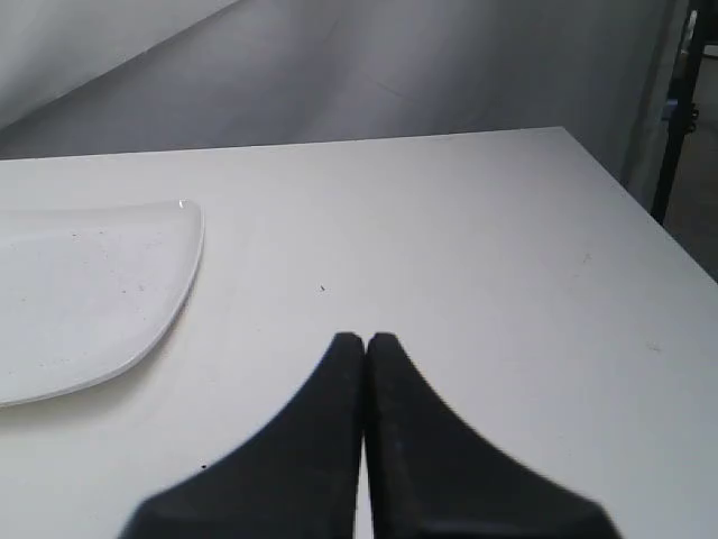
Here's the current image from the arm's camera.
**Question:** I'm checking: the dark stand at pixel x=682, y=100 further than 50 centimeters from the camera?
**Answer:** yes

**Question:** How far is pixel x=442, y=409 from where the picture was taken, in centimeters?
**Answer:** 8.5 centimeters

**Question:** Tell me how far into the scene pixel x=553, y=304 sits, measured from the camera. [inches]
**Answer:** 16.2 inches

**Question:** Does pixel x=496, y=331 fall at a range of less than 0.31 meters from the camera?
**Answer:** no

